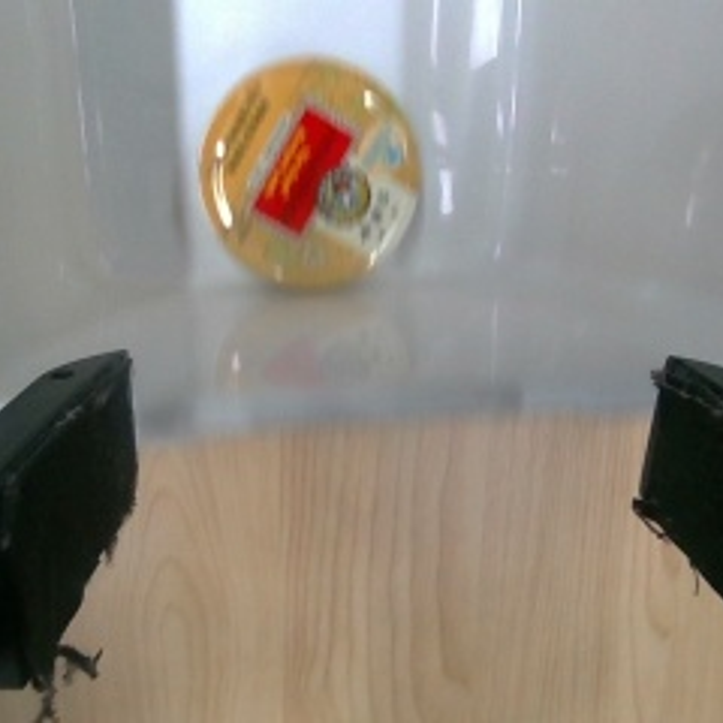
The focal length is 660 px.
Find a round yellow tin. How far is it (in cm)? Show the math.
Position in the image: (308, 152)
Edges: (231, 252), (388, 94)
Apparent size = √((388 - 231)² + (252 - 94)²) = 223 px
Real size ≈ 6.6 cm
Distance from the camera = focal length × real size / apparent size = 660 × 6.6 / 223 = 19.5 cm
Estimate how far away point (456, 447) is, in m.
0.26
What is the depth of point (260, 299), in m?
0.23
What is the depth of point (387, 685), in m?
0.28
